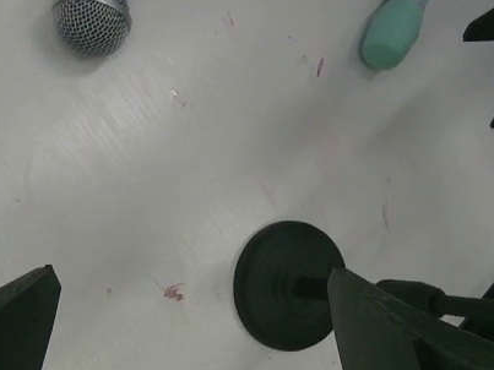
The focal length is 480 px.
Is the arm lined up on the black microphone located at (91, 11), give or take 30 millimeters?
no
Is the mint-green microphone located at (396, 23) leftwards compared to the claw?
no
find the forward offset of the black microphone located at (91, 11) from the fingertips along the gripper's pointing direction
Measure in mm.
Projected onto the approach axis, the distance from the fingertips to the black microphone located at (91, 11) comes to 213 millimeters.
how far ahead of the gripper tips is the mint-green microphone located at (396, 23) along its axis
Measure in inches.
The remaining forward travel before the fingers are even with the mint-green microphone located at (396, 23) is 13.1 inches.
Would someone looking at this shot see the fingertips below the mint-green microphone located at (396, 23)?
Yes.
